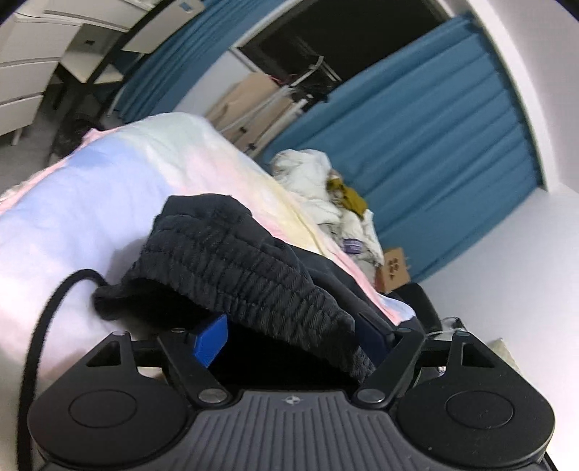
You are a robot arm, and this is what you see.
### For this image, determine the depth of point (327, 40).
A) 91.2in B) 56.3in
B) 56.3in

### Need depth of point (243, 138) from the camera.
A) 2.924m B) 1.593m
B) 1.593m

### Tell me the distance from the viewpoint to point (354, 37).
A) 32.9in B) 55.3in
B) 55.3in

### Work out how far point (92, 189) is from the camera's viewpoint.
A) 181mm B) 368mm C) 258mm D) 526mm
C) 258mm

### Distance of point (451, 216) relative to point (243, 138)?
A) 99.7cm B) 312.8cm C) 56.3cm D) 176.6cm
D) 176.6cm

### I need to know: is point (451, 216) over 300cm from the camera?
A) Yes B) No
B) No

